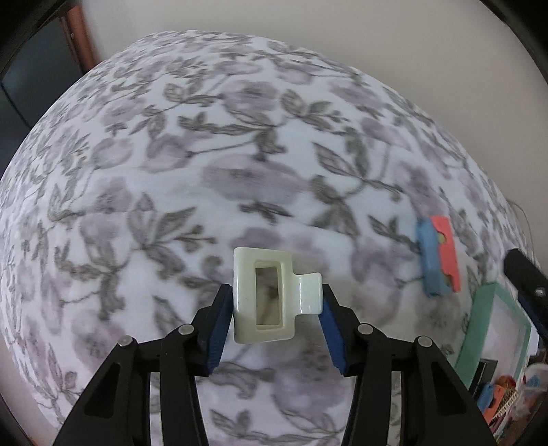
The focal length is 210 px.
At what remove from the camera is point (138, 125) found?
17.2 centimetres

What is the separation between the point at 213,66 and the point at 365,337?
33.1cm

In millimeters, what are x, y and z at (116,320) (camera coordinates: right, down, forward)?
(-116, 63, 115)

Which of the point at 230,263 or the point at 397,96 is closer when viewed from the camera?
the point at 230,263

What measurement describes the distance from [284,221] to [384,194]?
0.09 meters

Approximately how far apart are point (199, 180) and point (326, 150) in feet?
0.37

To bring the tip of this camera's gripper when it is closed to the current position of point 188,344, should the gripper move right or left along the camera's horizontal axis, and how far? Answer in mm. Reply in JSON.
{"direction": "left", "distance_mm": 31}

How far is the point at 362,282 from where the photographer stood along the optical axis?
141 mm

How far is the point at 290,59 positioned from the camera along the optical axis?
0.23m

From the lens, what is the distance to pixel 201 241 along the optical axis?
5.48 inches

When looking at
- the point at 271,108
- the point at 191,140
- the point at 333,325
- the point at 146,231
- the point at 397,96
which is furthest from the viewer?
the point at 397,96

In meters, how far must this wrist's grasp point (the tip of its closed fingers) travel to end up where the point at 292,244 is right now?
0.03

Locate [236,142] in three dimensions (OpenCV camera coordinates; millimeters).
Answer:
(-32, -82, 169)

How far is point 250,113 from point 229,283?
0.524 feet

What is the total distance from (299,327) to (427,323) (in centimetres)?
11.7

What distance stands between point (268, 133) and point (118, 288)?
0.18 metres

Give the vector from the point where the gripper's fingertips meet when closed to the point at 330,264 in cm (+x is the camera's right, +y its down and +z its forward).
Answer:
(4.0, -1.5, 1.2)

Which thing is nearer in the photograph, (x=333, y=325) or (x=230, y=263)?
(x=333, y=325)

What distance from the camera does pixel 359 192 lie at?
0.16m

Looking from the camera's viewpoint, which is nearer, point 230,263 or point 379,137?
point 230,263

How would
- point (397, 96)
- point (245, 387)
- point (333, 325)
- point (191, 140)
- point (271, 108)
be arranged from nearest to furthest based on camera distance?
point (333, 325)
point (245, 387)
point (191, 140)
point (271, 108)
point (397, 96)

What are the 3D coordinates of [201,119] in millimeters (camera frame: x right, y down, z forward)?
(-70, -114, 177)

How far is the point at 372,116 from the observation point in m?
0.20

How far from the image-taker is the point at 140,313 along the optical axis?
12.0 cm

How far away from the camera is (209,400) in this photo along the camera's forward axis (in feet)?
0.35

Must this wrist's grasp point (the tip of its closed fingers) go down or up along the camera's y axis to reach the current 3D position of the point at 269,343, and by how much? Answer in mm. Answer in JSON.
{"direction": "down", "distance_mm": 35}

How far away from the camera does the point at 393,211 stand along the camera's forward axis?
159 millimetres
